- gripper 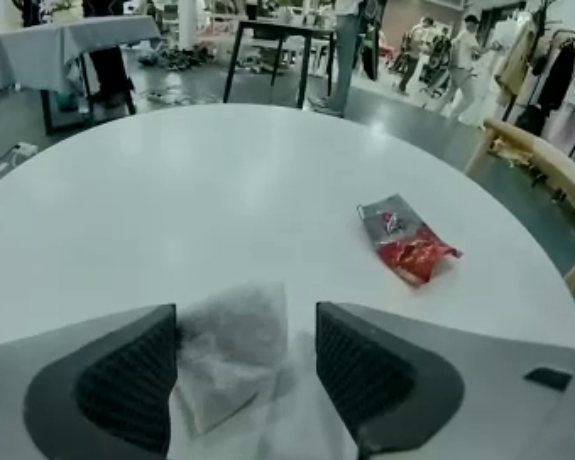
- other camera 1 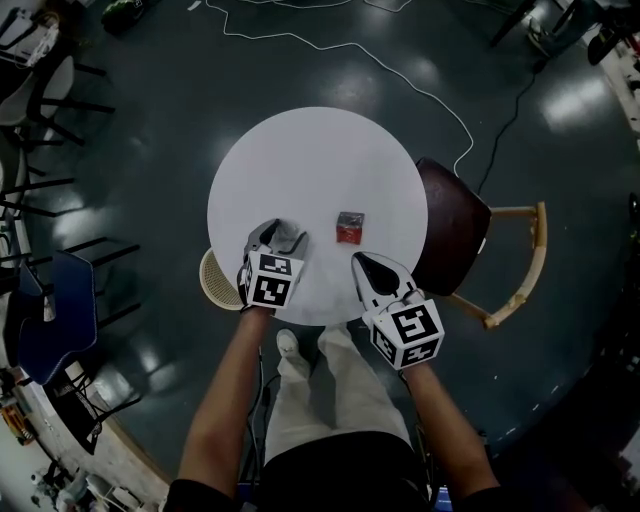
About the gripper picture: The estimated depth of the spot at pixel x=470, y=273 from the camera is 7.3 inches.
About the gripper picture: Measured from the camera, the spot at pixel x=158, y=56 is 114.7 inches away.
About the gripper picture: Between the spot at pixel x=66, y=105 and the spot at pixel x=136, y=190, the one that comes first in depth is the spot at pixel x=136, y=190.
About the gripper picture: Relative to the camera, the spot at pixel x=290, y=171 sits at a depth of 9.4 inches.
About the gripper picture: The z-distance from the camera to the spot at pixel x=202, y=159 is 8.9 inches.
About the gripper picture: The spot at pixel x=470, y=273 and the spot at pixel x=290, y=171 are 6.9 inches apart.
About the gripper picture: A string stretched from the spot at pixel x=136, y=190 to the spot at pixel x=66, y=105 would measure 99.8 inches.
